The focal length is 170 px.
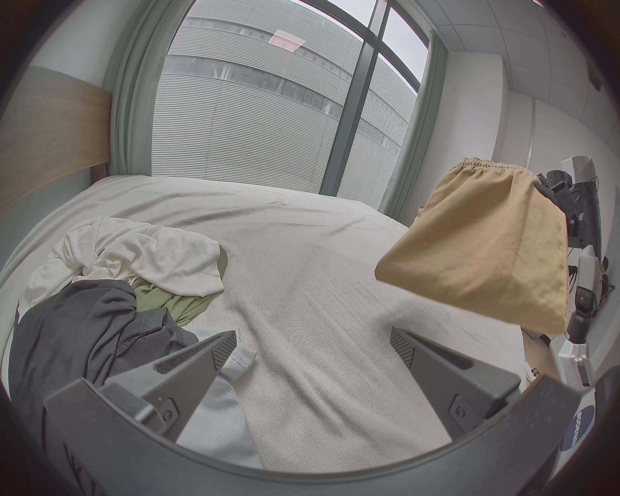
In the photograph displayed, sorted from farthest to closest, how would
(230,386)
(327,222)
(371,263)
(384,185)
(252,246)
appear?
(384,185) → (327,222) → (371,263) → (252,246) → (230,386)

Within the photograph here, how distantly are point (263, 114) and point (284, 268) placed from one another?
1.17m

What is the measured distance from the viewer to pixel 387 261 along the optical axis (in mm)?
224

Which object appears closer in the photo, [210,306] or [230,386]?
[230,386]

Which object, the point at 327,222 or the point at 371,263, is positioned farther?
the point at 327,222

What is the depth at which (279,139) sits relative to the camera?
3.542ft

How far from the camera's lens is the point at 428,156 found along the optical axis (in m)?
1.55

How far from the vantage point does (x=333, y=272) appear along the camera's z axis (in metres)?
0.35

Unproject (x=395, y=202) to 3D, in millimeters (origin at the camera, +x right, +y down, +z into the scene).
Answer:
(972, -520, 1730)

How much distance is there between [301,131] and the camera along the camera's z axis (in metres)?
1.12

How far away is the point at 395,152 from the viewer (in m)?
1.53

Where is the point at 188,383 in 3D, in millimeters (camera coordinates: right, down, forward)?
(-47, 53, 45)

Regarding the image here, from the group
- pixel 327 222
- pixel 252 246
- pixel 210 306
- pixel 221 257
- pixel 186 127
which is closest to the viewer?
pixel 210 306

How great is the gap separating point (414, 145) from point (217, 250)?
206.1cm

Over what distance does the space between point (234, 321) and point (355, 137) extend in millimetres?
1567

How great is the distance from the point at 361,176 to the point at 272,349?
1.64m

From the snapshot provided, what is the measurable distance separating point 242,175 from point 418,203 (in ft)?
6.15

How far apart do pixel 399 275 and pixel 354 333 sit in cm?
10.4

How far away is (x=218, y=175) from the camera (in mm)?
976

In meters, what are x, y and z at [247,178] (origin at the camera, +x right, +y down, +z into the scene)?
(-0.436, -0.493, 1.093)

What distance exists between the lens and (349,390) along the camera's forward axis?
14.8cm

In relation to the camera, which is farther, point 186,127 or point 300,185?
point 300,185

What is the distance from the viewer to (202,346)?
2.54 inches
